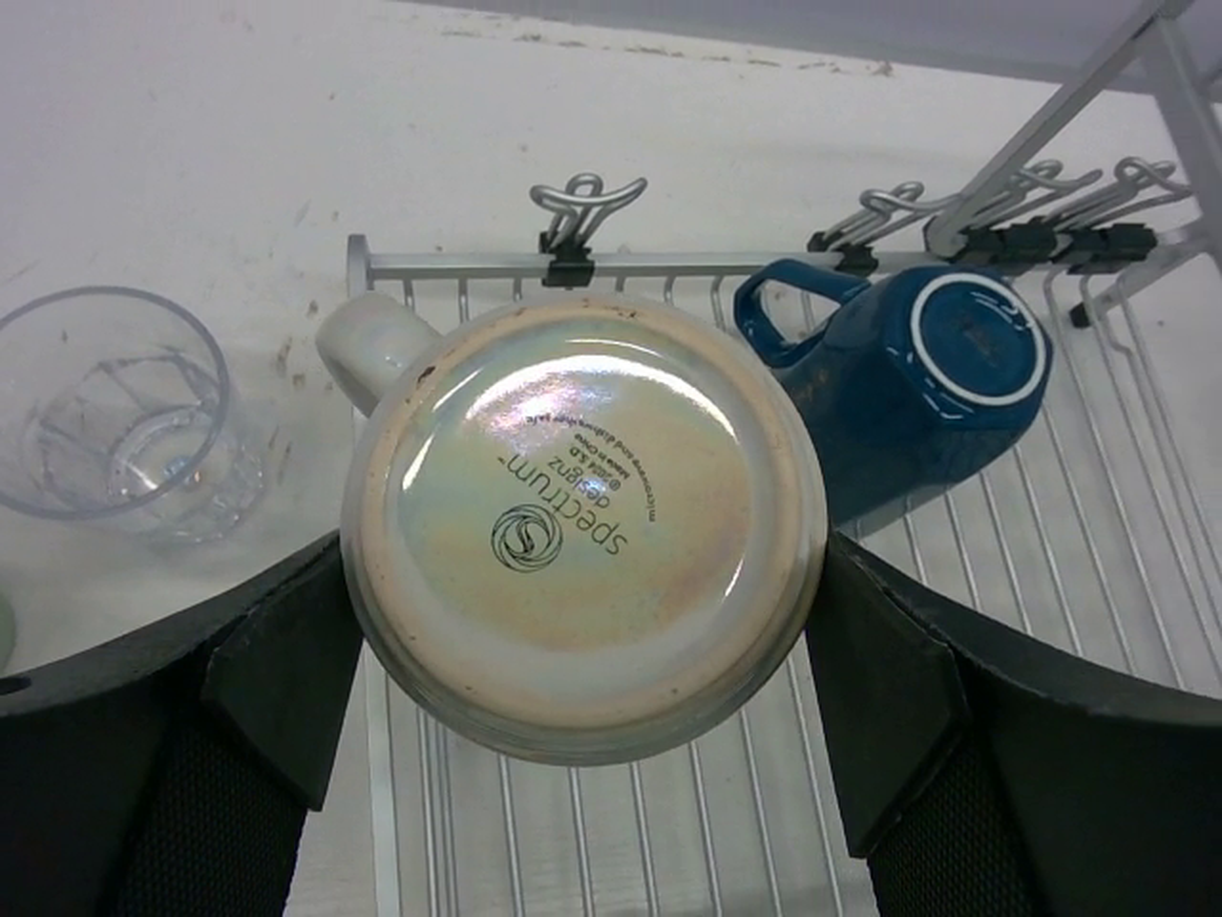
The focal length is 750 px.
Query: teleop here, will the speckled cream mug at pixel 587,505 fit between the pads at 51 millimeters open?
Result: Nope
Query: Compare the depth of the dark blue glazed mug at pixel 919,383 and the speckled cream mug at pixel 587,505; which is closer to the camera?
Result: speckled cream mug
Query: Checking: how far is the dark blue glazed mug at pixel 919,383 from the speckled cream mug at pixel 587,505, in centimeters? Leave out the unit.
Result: 14.4
